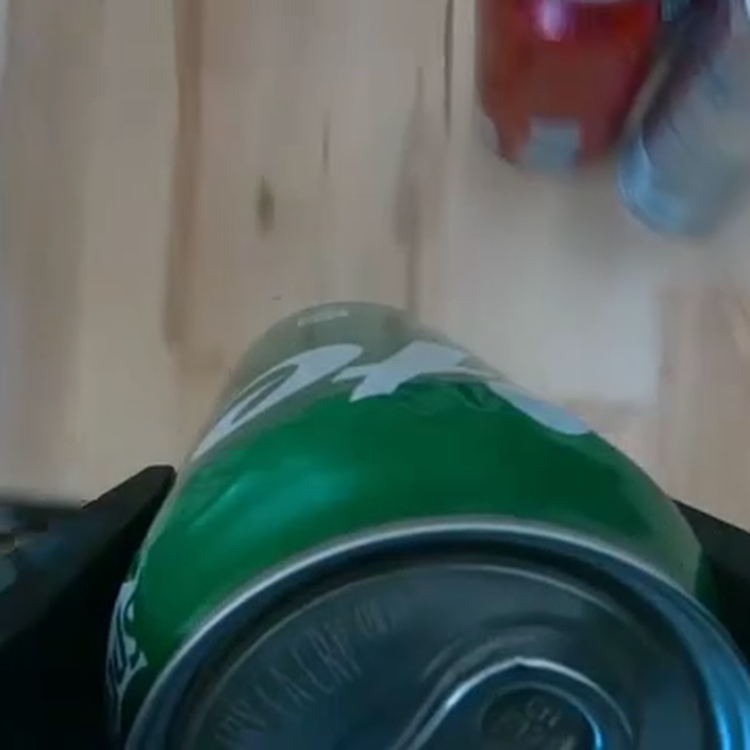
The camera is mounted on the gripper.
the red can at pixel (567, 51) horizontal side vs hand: right
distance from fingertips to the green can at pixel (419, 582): 0.050m
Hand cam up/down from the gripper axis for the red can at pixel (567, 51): up
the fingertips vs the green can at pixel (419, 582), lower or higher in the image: higher
